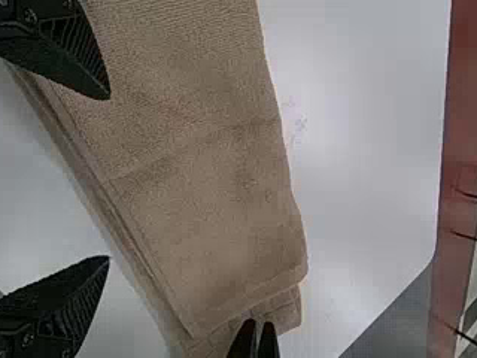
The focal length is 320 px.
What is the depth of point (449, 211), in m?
2.912
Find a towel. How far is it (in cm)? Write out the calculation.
Location: (203, 172)
Endpoints: (83, 193), (285, 152)
Span in the image = √((285 − 83)² + (193 − 152)²) = 206 px
Real span ≈ 18.2 cm
Distance from the camera = focal length × real span / span in the image = 320 × 18.2 / 206 = 28.3 cm
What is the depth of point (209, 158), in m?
0.284
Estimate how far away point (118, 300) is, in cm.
29.6
